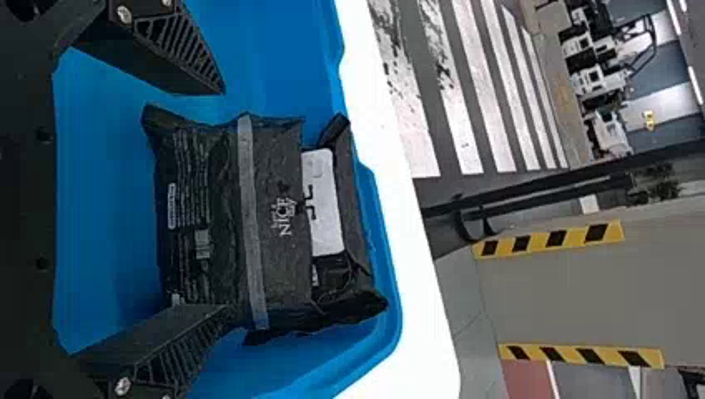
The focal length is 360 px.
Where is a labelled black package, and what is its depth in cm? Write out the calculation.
Location: (233, 235)
Edges: (222, 123), (236, 317)
Span in the image = sqrt((236 - 222)^2 + (317 - 123)^2) = 195 px
True span ≈ 10.4 cm
Distance from the camera = focal length * true span / span in the image = 360 * 10.4 / 195 = 19.2 cm
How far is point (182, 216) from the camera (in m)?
0.194
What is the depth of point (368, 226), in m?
0.239
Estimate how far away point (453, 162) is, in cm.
240.4
